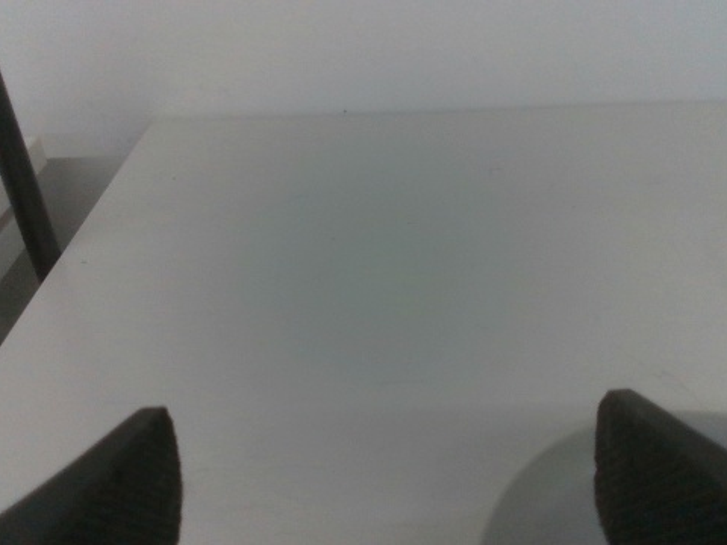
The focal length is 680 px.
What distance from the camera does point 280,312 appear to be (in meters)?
0.378

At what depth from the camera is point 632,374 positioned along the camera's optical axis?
32.0 cm

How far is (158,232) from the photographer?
460mm

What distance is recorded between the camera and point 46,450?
0.301m

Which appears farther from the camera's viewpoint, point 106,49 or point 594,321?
point 106,49

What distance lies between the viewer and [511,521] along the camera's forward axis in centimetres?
25.5

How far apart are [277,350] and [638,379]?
0.575 ft

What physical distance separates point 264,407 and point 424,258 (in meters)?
0.148

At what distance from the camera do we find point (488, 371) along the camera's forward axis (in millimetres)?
328

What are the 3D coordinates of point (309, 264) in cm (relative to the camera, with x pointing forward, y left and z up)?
(41.7, 3.3, 0.5)

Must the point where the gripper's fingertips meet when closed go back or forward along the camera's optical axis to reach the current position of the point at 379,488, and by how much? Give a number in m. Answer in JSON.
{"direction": "forward", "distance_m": 0.155}

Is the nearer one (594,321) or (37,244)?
(594,321)

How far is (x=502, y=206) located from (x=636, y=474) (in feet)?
1.228

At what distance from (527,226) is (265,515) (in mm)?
258

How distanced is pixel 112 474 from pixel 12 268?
47.8cm

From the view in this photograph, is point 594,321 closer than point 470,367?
No

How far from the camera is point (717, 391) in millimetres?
309

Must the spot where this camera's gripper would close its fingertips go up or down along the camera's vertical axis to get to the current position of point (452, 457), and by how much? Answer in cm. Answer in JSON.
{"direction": "down", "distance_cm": 4.8}

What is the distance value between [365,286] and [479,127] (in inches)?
9.81

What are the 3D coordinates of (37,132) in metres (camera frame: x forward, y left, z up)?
(0.651, 0.305, 0.131)

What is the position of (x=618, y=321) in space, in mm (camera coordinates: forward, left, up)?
(354, -132, -26)

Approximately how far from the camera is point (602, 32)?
569mm

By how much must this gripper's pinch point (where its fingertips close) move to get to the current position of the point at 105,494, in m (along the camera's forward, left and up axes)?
(-0.029, 0.039, 0.001)

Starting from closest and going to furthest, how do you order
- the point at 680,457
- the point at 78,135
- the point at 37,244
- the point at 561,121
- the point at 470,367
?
the point at 680,457 → the point at 470,367 → the point at 37,244 → the point at 561,121 → the point at 78,135

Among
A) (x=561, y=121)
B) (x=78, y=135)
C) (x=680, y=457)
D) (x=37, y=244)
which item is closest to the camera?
(x=680, y=457)

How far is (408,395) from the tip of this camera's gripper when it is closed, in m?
0.201

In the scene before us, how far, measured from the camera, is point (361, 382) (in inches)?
12.89
